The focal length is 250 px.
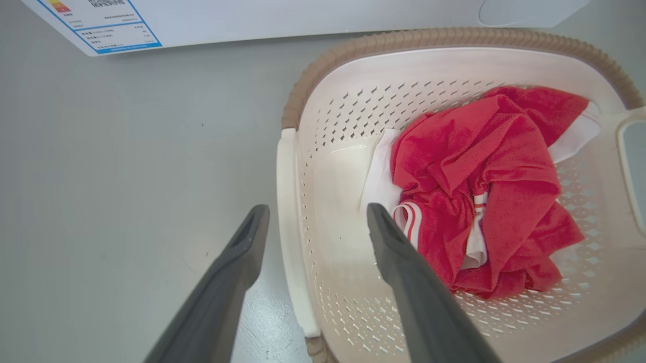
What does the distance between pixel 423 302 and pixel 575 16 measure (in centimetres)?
57.3

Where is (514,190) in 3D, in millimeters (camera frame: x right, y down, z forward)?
(165, 14, 206)

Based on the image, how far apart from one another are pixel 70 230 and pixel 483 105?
0.45m

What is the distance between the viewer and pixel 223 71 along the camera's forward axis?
0.30 meters

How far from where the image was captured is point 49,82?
273mm

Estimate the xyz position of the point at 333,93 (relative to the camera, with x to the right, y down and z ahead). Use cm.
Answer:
(1.0, -6.2, 18.9)

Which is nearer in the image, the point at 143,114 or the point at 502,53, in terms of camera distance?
the point at 502,53

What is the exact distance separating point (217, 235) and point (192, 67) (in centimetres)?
20.2

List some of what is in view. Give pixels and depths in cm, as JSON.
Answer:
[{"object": "white appliance", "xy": [303, 15], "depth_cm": 26.0}]

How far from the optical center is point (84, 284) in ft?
0.83

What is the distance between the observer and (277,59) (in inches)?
12.01

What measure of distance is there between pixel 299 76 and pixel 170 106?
15.6 cm

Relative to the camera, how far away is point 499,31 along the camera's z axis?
0.564ft

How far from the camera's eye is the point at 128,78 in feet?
0.93

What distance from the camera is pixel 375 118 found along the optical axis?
266 millimetres

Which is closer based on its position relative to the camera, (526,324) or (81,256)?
(526,324)

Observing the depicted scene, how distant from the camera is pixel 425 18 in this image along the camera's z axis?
288 mm

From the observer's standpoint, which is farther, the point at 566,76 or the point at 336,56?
the point at 566,76
